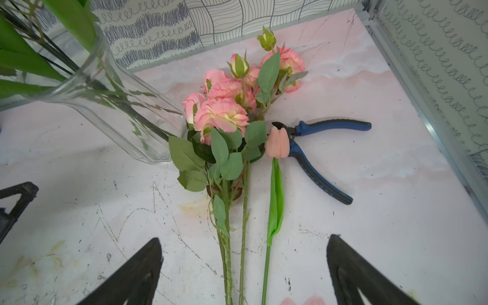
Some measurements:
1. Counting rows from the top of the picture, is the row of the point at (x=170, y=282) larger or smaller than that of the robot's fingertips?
larger
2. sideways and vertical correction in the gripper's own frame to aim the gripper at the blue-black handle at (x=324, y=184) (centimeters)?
right 11.3cm, down 5.8cm
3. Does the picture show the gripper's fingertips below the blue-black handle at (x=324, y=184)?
yes
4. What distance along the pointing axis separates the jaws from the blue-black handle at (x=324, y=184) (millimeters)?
around 129mm
